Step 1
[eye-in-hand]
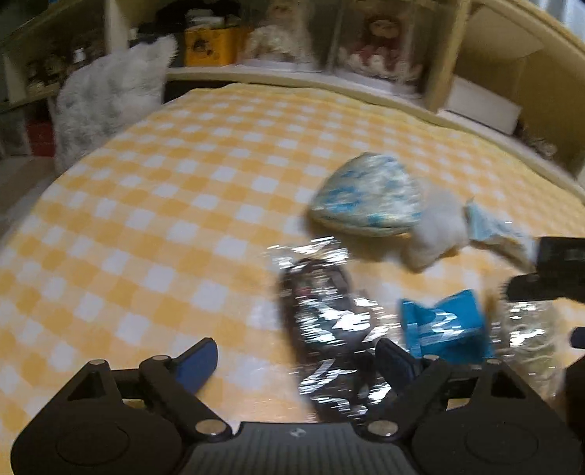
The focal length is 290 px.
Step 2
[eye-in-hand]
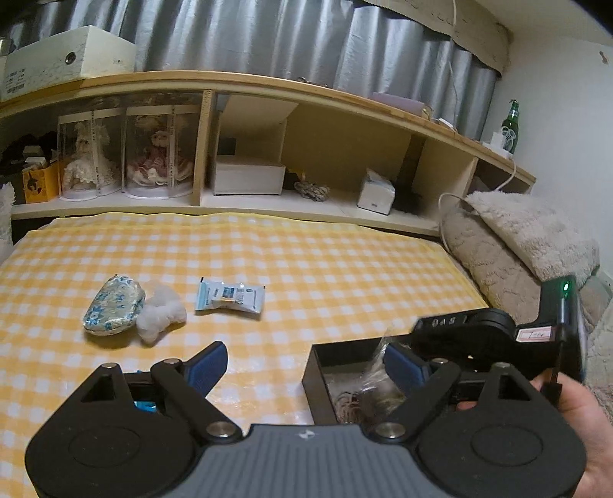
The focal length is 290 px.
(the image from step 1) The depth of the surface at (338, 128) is 359 mm.
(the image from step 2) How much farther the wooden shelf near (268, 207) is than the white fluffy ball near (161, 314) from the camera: 314 mm.
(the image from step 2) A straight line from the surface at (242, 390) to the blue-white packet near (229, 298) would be 133 mm long.
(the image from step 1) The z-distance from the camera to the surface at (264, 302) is 180 mm.
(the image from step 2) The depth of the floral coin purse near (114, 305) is 289 mm.
